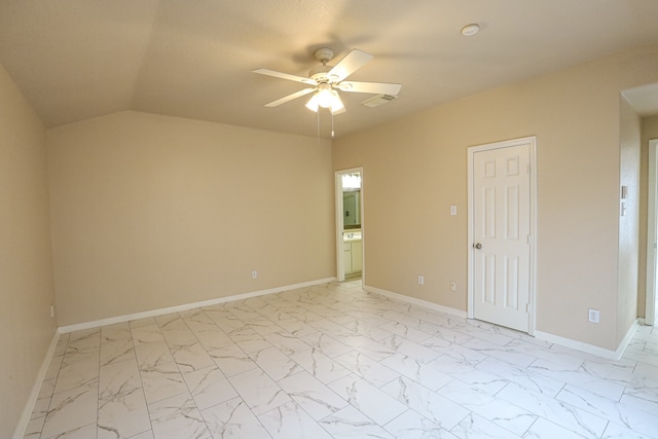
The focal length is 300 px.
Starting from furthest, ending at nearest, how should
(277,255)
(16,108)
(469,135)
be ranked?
(277,255), (469,135), (16,108)

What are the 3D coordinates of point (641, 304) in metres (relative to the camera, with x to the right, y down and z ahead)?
(3.65, 1.00, 3.52)

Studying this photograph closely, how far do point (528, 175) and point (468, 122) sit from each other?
949 millimetres

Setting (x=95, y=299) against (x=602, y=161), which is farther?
(x=95, y=299)

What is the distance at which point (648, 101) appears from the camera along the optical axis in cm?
287

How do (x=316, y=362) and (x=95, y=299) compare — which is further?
(x=95, y=299)

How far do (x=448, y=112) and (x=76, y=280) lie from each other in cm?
502

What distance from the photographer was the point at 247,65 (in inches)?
102

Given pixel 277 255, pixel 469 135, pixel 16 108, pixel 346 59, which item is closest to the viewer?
pixel 346 59

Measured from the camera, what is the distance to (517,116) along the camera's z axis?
323cm

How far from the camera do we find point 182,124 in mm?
4230

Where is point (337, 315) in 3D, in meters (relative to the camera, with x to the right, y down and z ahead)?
(0.12, 1.28, 4.04)

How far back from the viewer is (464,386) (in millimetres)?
2377

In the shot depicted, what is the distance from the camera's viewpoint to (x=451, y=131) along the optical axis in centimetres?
383

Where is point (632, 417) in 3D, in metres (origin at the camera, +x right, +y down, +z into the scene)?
(2.03, 1.32, 2.01)

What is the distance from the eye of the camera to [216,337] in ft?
11.0

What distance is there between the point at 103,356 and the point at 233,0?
11.0 ft

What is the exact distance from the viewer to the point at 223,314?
411cm

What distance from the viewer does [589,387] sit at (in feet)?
7.68

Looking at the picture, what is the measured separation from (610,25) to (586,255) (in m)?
1.91

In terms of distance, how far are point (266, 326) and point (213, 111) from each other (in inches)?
111

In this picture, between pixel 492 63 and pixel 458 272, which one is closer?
pixel 492 63

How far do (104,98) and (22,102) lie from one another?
2.24 ft
